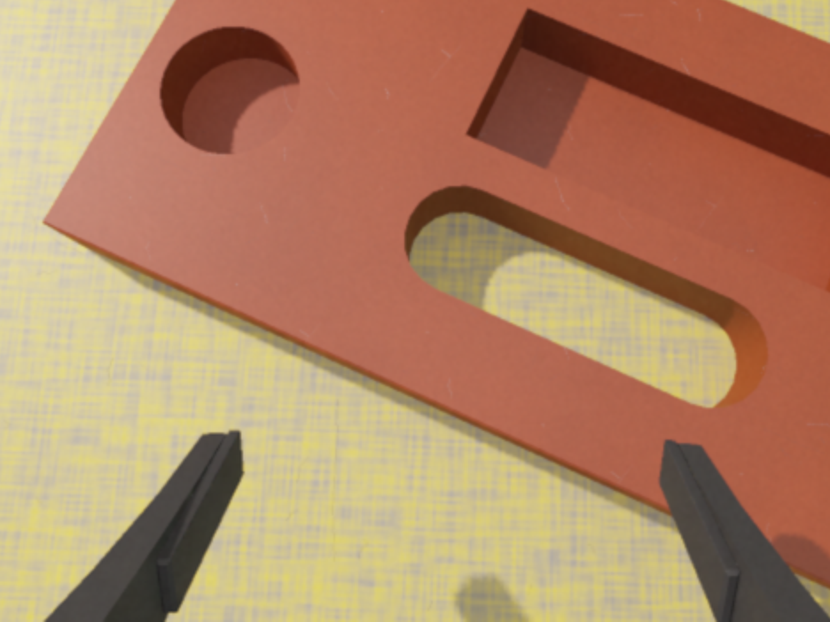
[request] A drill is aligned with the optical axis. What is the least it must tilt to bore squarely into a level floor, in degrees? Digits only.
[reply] 11
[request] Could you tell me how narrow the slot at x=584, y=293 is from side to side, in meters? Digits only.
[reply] 0.023
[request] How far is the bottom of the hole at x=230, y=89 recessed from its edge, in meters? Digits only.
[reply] 0.014
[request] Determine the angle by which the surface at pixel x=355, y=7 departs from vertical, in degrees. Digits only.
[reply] 90
